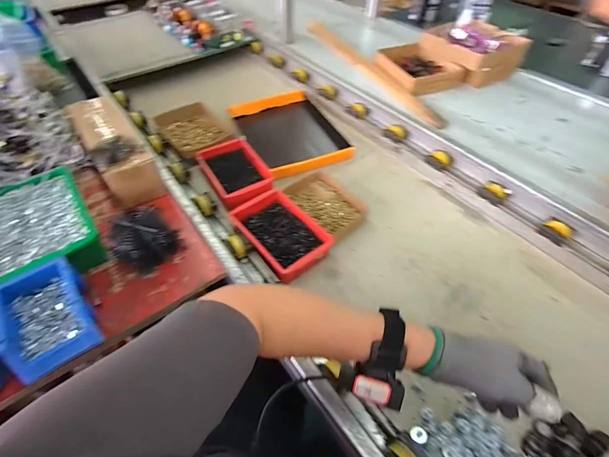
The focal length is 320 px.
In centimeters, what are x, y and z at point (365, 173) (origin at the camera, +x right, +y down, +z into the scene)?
(15.5, -14.0, 82.8)

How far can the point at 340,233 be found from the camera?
680mm

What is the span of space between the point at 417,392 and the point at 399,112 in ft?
2.367

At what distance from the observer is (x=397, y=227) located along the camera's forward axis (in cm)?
74.1

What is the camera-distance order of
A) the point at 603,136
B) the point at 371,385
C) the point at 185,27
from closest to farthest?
1. the point at 371,385
2. the point at 603,136
3. the point at 185,27

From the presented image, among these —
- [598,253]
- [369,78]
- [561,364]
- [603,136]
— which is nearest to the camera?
[561,364]

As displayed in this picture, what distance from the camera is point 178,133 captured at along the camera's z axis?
2.920ft

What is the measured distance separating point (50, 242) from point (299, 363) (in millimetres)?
463

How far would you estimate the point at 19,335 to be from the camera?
44.6 centimetres

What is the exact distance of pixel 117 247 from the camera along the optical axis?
52.5cm

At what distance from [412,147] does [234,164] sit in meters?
0.467

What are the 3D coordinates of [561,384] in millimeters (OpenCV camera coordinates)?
(443, 269, 571)

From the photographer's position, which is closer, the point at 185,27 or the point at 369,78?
the point at 369,78

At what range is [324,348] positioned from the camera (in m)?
0.326

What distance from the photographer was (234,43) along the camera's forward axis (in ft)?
3.786

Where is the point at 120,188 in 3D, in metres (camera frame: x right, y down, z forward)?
(-0.369, -0.080, 0.629)

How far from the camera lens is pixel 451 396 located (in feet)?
1.719

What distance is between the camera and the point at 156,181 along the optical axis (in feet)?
2.187

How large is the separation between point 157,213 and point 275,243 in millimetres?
227

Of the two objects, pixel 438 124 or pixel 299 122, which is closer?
pixel 438 124

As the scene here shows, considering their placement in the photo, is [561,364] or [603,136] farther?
[603,136]

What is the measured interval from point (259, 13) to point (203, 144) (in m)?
0.966

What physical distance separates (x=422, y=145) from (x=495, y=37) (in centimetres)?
46.0
